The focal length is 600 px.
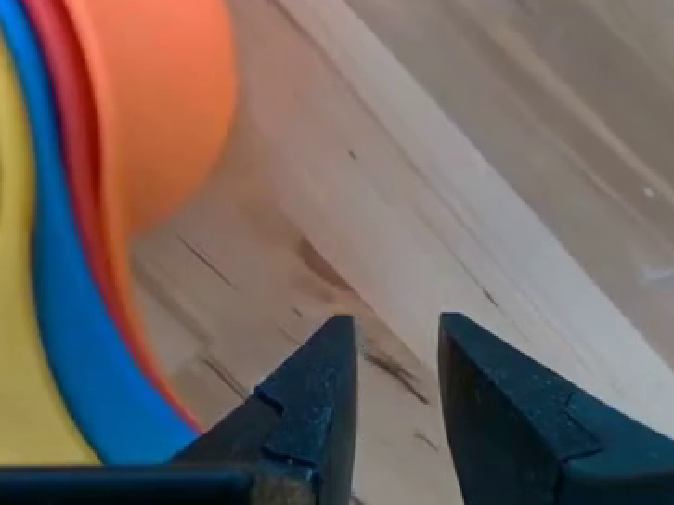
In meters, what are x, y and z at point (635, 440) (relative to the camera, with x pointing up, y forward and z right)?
(-0.020, 0.062, 0.031)

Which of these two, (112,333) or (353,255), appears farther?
(353,255)

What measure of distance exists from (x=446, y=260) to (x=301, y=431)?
78 mm

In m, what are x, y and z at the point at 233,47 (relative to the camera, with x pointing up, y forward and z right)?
(0.045, 0.130, -0.023)

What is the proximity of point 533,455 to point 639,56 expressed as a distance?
77 millimetres

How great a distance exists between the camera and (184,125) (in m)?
0.113

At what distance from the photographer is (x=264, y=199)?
143mm

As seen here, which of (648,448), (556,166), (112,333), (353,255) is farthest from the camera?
(353,255)

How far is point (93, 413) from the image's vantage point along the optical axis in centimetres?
9.9

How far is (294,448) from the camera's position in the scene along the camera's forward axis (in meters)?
0.060

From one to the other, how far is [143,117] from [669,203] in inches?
3.84

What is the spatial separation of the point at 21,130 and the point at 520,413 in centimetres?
7.1

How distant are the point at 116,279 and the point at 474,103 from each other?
0.245 ft

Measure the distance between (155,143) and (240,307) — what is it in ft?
0.216

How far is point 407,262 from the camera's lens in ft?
0.453

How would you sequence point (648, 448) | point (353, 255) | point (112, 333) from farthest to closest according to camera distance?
1. point (353, 255)
2. point (112, 333)
3. point (648, 448)

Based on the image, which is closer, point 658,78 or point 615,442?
point 615,442

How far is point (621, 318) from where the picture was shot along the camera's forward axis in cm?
12.7

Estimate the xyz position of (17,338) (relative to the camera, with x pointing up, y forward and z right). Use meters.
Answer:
(-0.013, 0.092, -0.049)

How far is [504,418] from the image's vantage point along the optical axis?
0.074 meters

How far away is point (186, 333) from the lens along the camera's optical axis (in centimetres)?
16.9

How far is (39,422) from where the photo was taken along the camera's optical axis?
100mm

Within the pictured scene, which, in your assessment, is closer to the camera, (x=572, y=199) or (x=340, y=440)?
(x=340, y=440)
